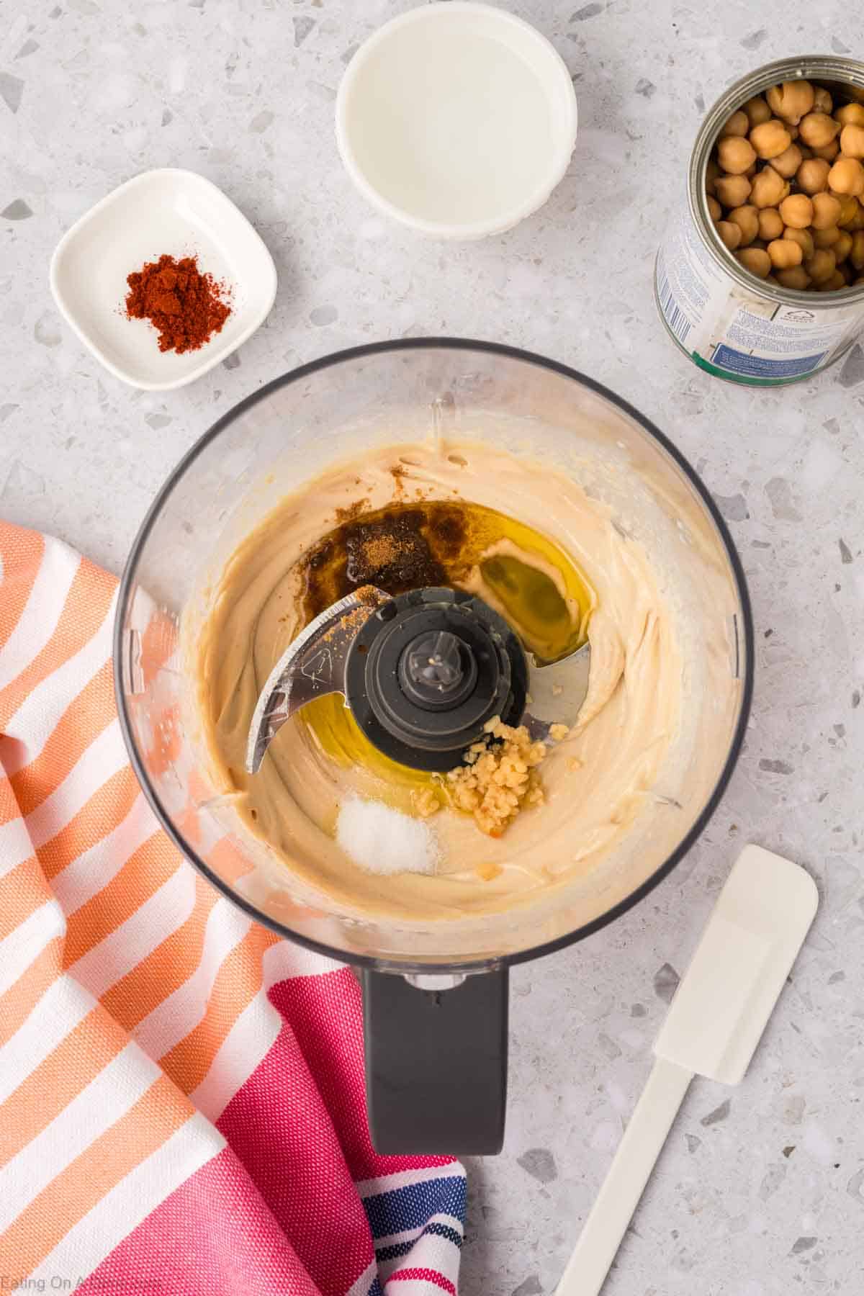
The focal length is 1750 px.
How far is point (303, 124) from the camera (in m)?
0.665
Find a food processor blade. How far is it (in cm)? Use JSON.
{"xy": [417, 677], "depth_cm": 61.4}
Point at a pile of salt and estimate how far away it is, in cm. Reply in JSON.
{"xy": [385, 839], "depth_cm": 63.2}
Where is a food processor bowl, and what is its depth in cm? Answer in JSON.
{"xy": [283, 468], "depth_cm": 63.5}
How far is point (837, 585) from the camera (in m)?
0.654
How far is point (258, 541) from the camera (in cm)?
63.4
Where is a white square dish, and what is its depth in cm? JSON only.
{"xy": [144, 240], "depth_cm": 66.3}
